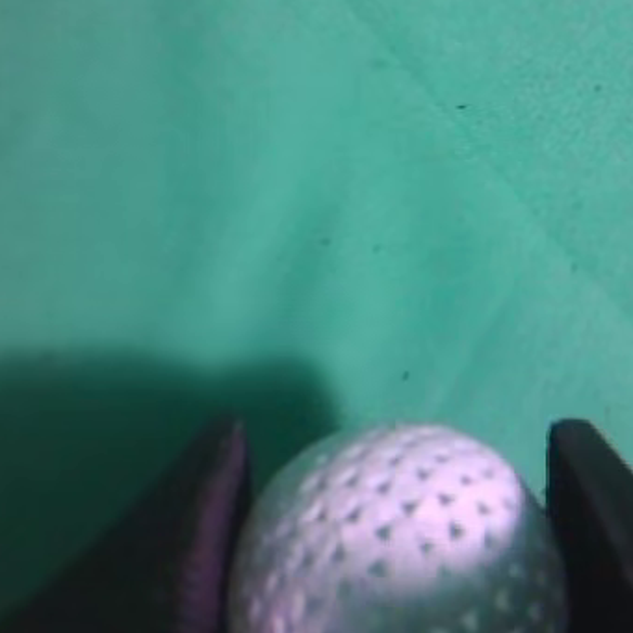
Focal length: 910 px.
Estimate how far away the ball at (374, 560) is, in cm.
9.8
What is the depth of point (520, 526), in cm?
10.1
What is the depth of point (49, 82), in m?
0.21
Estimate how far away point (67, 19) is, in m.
0.21
